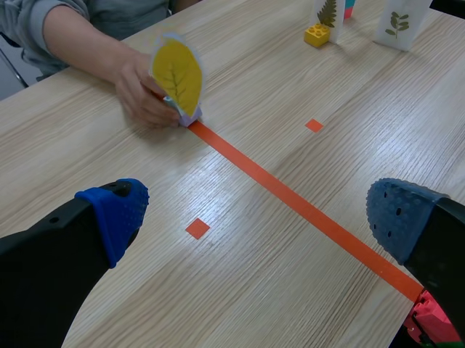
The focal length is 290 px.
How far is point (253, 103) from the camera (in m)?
0.43
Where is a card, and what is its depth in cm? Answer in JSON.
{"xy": [176, 77], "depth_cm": 31.6}
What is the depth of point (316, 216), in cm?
32.5
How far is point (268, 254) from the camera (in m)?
0.30
